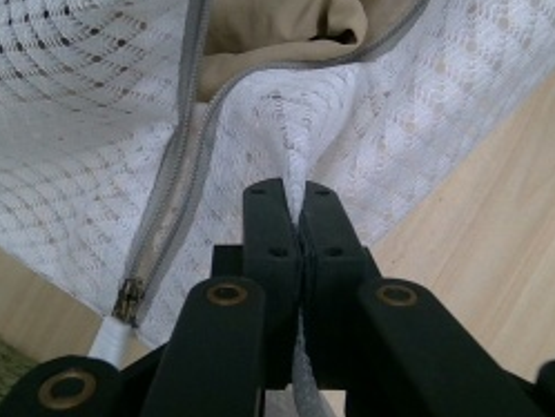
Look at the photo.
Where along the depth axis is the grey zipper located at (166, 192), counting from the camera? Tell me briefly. About 17.7 cm.
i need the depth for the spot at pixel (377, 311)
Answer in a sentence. The depth is 7.2 cm.
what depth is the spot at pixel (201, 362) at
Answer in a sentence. It's roughly 6.0 cm from the lens.
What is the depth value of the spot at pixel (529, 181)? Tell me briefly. 22.6 cm.
